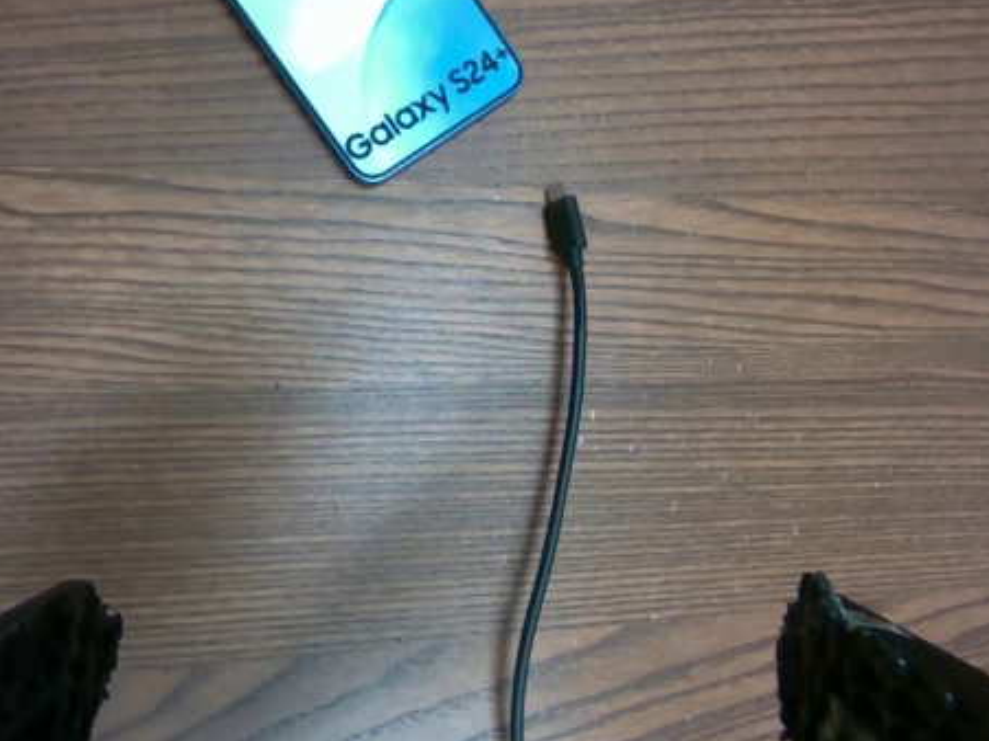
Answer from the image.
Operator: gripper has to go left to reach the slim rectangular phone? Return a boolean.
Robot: true
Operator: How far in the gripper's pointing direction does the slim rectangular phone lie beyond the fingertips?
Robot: 204 mm
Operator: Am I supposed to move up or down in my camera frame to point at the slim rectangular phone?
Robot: up
